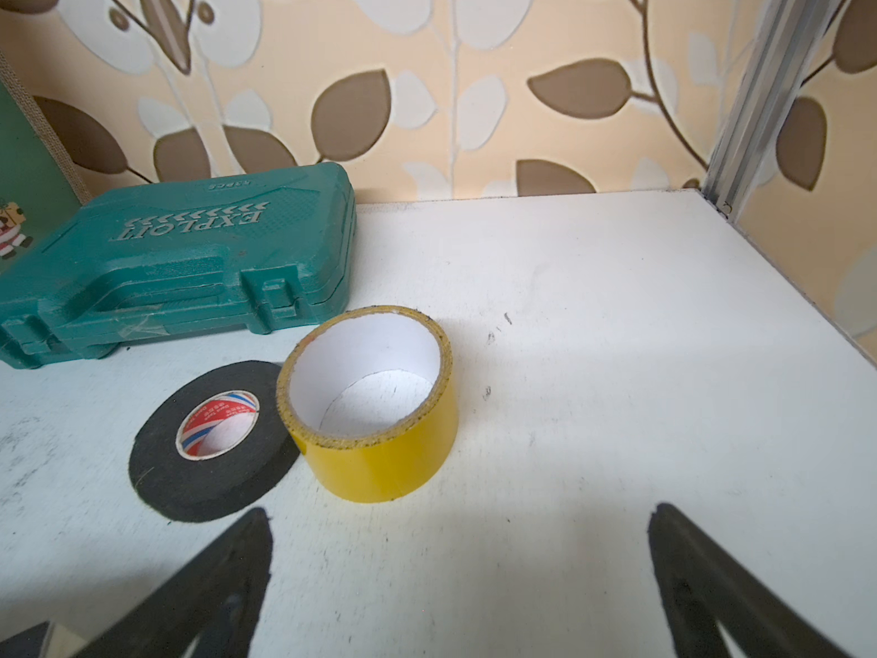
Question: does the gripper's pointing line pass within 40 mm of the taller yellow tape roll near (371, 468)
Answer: No

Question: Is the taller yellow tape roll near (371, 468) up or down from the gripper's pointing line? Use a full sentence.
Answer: In the tool frame, pointing straight at the taller yellow tape roll near (371, 468) requires the gripper to move down.

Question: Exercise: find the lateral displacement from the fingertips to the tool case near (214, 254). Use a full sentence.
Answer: I need to move sideways to line up with the tool case, and the move is 185 mm to the left.

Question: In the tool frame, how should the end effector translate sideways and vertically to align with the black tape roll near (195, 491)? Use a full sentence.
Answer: To center the black tape roll near (195, 491) on the tool axis, the gripper moves 133 mm to the left and 73 mm down.

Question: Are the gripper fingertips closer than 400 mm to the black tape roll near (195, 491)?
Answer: Yes

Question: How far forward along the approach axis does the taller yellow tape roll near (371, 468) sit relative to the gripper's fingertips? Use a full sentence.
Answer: The fingertips would draw even with the taller yellow tape roll near (371, 468) after a forward move of 66 mm.

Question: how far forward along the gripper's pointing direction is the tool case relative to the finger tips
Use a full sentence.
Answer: To be level with the tool case, the gripper must still advance 213 mm.

